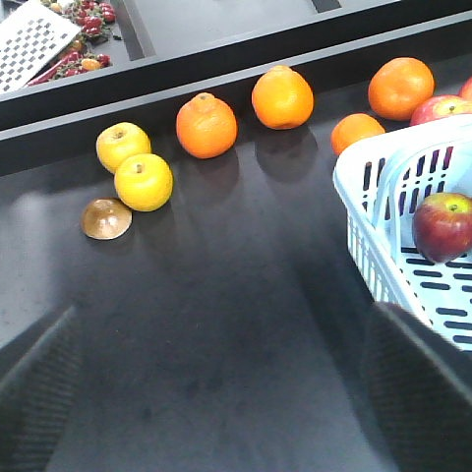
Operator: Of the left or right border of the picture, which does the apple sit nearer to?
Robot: right
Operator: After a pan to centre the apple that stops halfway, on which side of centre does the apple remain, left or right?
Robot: right
